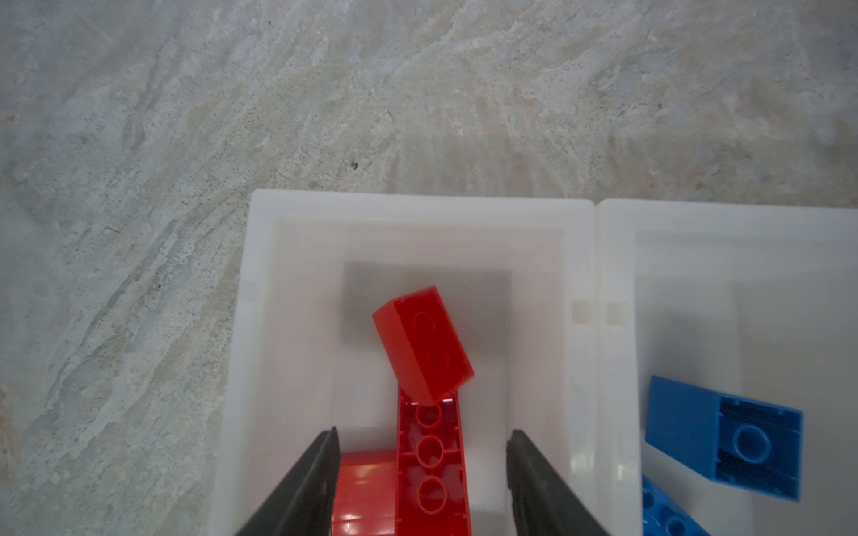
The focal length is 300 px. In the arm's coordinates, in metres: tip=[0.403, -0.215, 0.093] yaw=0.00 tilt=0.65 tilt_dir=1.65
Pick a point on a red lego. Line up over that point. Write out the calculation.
Red lego: pixel (421, 343)
Going straight down, the gripper lands at: (429, 410)
Offset right in the picture: about -0.003 m
Offset up in the picture: about 0.027 m
Picture right, in the arm's axes = (cos(yaw), sin(yaw)) = (cos(0.00), sin(0.00)) = (1.000, 0.000)
Picture up, in the arm's axes = (-sin(yaw), cos(yaw)) = (0.000, 1.000)
Move = offset right * picture right + offset up * picture up = -0.003 * (1.000, 0.000) + 0.027 * (0.000, 1.000) = (-0.003, 0.027) m
Goal = tip + move = (0.403, -0.215) + (-0.003, 0.027) = (0.400, -0.188) m
Length of the move = sqrt((-0.003)^2 + 0.027^2) = 0.027 m
Lined up before the move (within 0.02 m)? 0.027 >= 0.02, so no
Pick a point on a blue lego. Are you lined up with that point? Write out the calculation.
Blue lego: pixel (734, 438)
Going straight down, the gripper lands at: (429, 410)
Offset right in the picture: about 0.121 m
Offset up in the picture: about -0.008 m
Picture right, in the arm's axes = (cos(yaw), sin(yaw)) = (cos(0.00), sin(0.00)) = (1.000, 0.000)
Picture up, in the arm's axes = (-sin(yaw), cos(yaw)) = (0.000, 1.000)
Move = offset right * picture right + offset up * picture up = 0.121 * (1.000, 0.000) + (-0.008) * (0.000, 1.000) = (0.121, -0.008) m
Goal = tip + move = (0.403, -0.215) + (0.121, -0.008) = (0.524, -0.223) m
Length of the move = sqrt(0.121^2 + (-0.008)^2) = 0.121 m
Lined up (within 0.02 m)? 0.121 >= 0.02, so no
